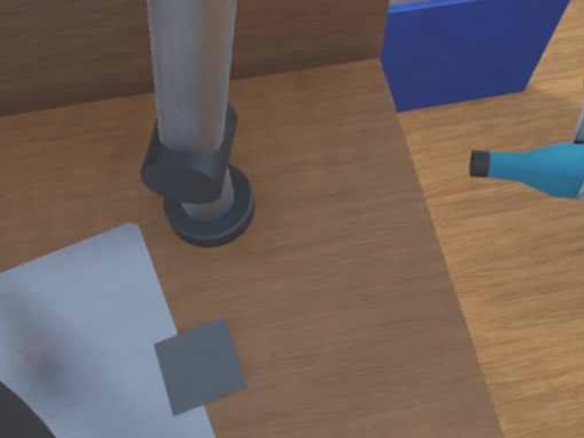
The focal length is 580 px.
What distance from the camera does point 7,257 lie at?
816mm

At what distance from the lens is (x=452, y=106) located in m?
1.995

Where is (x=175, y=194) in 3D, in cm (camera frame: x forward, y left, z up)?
(69.6, 13.8, 2.9)

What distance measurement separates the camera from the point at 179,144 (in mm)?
620

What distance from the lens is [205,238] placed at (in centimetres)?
78.3

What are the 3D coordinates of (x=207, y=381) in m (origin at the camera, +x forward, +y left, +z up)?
(0.729, 0.104, -0.199)

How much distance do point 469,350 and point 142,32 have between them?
0.629 m

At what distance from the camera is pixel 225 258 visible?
0.804 metres

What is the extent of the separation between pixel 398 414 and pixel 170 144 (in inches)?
16.42

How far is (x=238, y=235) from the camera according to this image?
2.655 ft

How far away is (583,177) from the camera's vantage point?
59.2cm

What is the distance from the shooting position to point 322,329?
75.7cm

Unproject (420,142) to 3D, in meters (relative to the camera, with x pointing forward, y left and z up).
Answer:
(1.936, -0.432, 0.259)

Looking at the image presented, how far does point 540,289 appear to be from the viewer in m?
1.699
